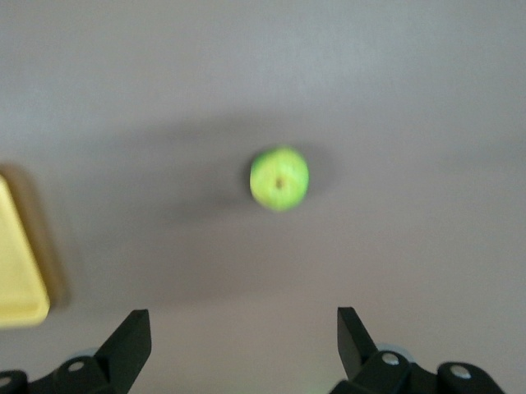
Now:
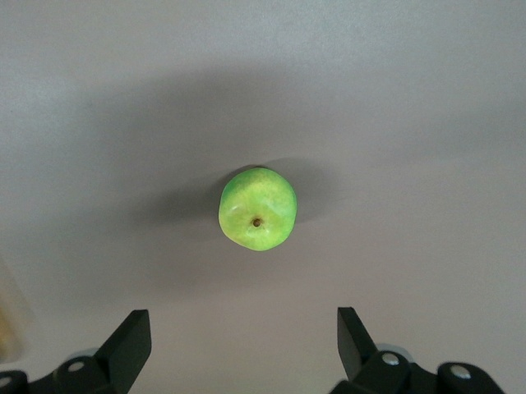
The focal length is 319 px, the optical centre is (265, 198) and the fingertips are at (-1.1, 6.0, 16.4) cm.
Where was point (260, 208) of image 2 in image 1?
[283, 172]
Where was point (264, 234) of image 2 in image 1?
[284, 193]
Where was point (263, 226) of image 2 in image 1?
[283, 187]
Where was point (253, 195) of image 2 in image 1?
[278, 162]
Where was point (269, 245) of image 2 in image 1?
[287, 204]
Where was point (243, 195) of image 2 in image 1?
[270, 162]
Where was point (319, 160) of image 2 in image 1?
[327, 145]
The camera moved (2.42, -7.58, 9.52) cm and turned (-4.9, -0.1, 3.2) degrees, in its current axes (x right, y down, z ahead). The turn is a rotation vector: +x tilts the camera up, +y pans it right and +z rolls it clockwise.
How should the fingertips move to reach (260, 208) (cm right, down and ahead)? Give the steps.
Same point in image 1: (283, 172)
Lens distortion: small
With the camera's turn undone = (283, 172) rotated by (4.9, 0.1, -3.2) degrees = (281, 143)
Disparity in y = 143 - 208 = -65 px
Pixels from centre = 143 - 198 = -55 px
Depth = (focal length * move down - pixels from centre * move ahead) / disparity = (319 * (-7.58) - (-55) * 9.52) / (-65) = (-2418.02 - (-523.6)) / (-65) = -1894.42 / (-65) = 29.1 cm
Right of the camera = (x - centre x) * depth / focal length = (260 - 265) * 29.1 / 319 = -0.5 cm
Down from the camera = (y - centre y) * depth / focal length = (208 - 198) * 29.1 / 319 = 0.9 cm
Offset = (right, down, depth) - fingertips = (-0.5, 0.9, 29.1) - (-1.1, 6.0, 16.4) = (0.6, -5.1, 12.7) cm
Between the fingers? no
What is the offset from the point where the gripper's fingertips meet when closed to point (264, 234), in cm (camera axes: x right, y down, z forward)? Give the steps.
Same point in image 1: (284, 193)
Lens distortion: small
With the camera's turn undone = (284, 193) rotated by (4.9, 0.1, -3.2) degrees = (284, 165)
Disparity in y = 165 - 234 = -69 px
Pixels from centre = 165 - 198 = -33 px
Depth = (focal length * move down - pixels from centre * move ahead) / disparity = (319 * (-7.58) - (-33) * 9.52) / (-69) = (-2418.02 - (-314.16)) / (-69) = -2103.86 / (-69) = 30.5 cm
Right of the camera = (x - centre x) * depth / focal length = (264 - 265) * 30.5 / 319 = -0.1 cm
Down from the camera = (y - centre y) * depth / focal length = (234 - 198) * 30.5 / 319 = 3.4 cm
Offset = (right, down, depth) - fingertips = (-0.1, 3.4, 30.5) - (-1.1, 6.0, 16.4) = (1.0, -2.6, 14.1) cm
Between the fingers? no
